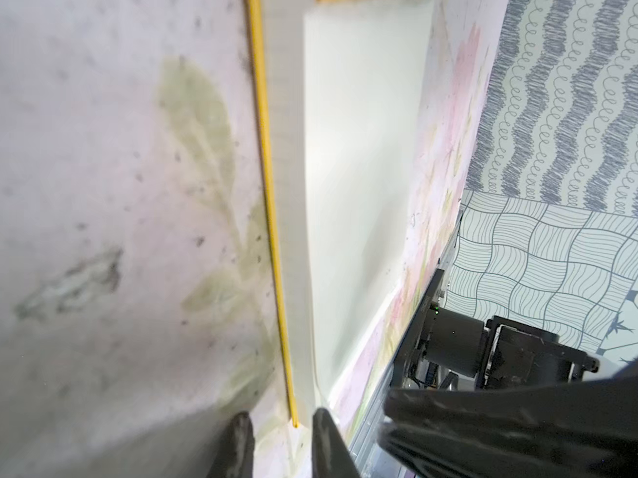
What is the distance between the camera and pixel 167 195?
0.172 ft

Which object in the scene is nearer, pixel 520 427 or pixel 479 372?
pixel 520 427

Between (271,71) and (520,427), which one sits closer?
(271,71)

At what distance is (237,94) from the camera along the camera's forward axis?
0.198ft

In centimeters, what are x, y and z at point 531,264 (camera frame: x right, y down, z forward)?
(38.1, 4.5, 64.8)

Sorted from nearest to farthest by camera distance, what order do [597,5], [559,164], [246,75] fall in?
1. [246,75]
2. [597,5]
3. [559,164]

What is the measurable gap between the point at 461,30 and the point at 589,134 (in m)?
0.44

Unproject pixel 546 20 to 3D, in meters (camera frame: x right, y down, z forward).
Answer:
(0.327, -0.298, 0.526)

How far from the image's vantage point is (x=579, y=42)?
1.701 ft

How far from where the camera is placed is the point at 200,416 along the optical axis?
0.07 m

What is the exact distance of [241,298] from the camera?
78 millimetres

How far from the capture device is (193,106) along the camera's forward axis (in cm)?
5.3

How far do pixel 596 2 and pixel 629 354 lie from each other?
0.53 m

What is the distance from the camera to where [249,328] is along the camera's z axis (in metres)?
0.09

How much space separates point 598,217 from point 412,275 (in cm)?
44.9

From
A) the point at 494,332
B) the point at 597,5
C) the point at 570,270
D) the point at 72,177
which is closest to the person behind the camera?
the point at 72,177

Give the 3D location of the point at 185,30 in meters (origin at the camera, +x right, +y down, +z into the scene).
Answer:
(-0.021, -0.030, 0.048)

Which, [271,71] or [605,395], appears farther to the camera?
[605,395]

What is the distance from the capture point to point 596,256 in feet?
1.96

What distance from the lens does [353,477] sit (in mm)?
69

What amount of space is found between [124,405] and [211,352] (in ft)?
0.07

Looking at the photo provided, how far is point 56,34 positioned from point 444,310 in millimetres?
425

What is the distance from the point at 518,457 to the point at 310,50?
11.0 centimetres
